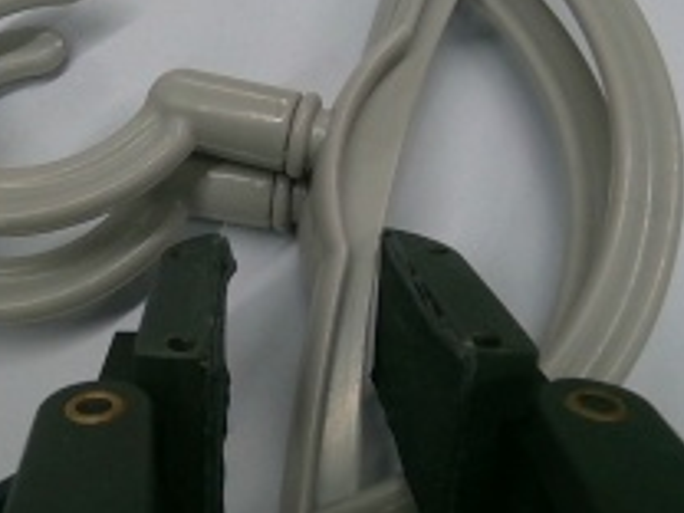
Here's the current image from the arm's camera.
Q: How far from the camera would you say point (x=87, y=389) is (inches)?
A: Around 2.7 inches.
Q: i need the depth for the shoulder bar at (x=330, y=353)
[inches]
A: About 3.5 inches.
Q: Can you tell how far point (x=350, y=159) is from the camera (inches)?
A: About 4.5 inches from the camera.
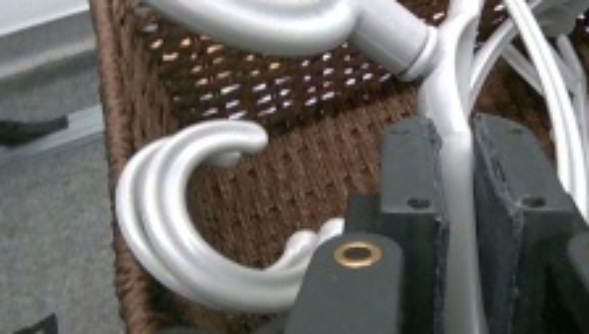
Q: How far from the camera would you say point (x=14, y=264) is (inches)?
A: Around 43.3 inches.
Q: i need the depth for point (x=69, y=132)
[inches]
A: About 50.0 inches.
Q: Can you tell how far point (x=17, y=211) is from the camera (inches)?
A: About 46.1 inches from the camera.
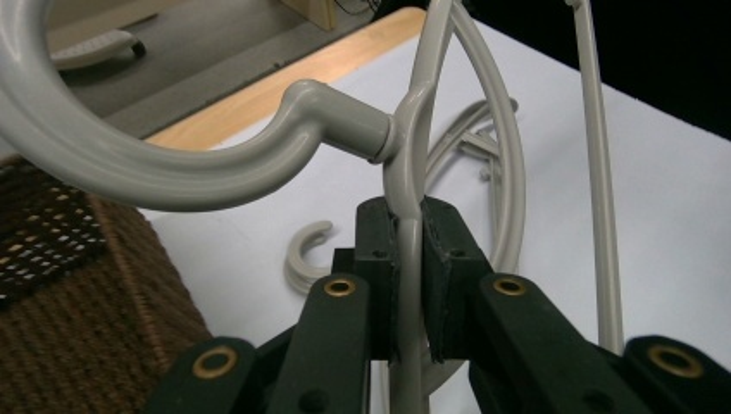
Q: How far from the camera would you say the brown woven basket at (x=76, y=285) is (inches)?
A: Around 12.9 inches.
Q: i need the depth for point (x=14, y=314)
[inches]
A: About 12.4 inches.
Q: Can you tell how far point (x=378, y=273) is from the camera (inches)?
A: About 3.0 inches from the camera.
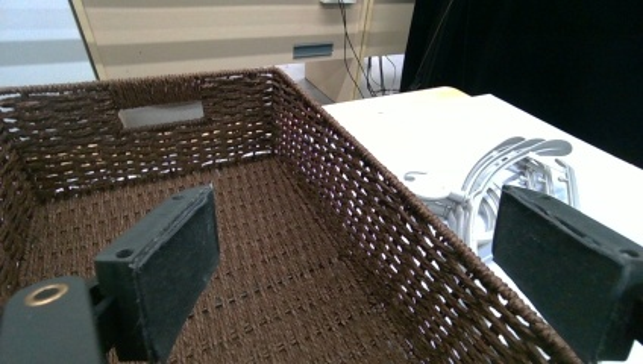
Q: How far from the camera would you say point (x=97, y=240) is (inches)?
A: Around 11.7 inches.
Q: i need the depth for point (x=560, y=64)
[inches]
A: About 43.4 inches.
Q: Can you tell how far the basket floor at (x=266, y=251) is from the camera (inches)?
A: About 12.1 inches from the camera.
